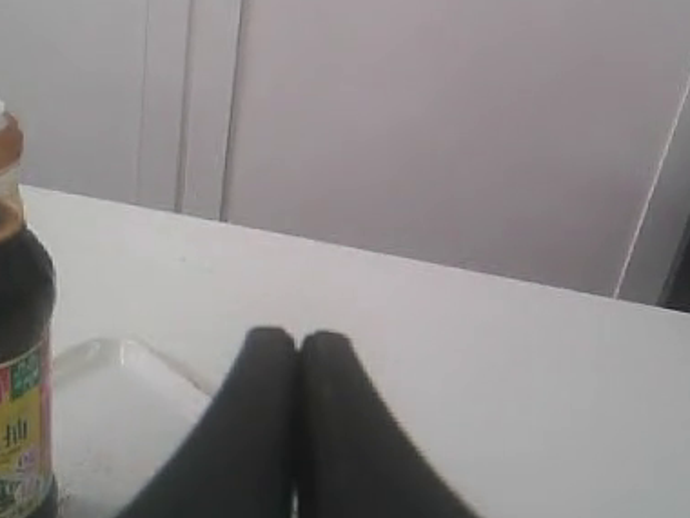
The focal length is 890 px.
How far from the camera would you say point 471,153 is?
112.2cm

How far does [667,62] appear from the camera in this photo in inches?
40.30

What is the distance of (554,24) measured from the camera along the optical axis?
1023 mm

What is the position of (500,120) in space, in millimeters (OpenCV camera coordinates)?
(190, -169, 1093)

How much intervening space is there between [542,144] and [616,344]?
1.511 ft

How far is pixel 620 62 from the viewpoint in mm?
1031

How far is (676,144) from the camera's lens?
42.45 inches

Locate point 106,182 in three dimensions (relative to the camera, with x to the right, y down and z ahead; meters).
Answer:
(-0.339, -0.108, 1.253)

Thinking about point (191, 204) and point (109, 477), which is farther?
point (191, 204)

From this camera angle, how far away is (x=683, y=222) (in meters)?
1.131

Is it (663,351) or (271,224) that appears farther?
(271,224)

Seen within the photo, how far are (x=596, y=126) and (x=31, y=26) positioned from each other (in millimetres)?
732

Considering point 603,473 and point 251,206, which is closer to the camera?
point 603,473

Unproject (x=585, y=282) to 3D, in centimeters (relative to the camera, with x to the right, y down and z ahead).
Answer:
(31.1, 2.9, 119.4)

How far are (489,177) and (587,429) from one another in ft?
1.877

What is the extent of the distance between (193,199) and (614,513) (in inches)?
32.27

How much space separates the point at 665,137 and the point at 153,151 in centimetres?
65.7

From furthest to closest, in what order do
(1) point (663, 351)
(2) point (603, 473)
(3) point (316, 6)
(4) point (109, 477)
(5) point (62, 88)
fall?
(5) point (62, 88)
(3) point (316, 6)
(1) point (663, 351)
(2) point (603, 473)
(4) point (109, 477)

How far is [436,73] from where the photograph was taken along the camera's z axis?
3.536ft

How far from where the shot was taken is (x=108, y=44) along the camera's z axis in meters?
1.142

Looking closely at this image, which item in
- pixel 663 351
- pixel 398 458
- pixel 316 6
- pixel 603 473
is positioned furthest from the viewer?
pixel 316 6

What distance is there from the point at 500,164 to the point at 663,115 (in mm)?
195

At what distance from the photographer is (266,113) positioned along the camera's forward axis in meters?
1.152
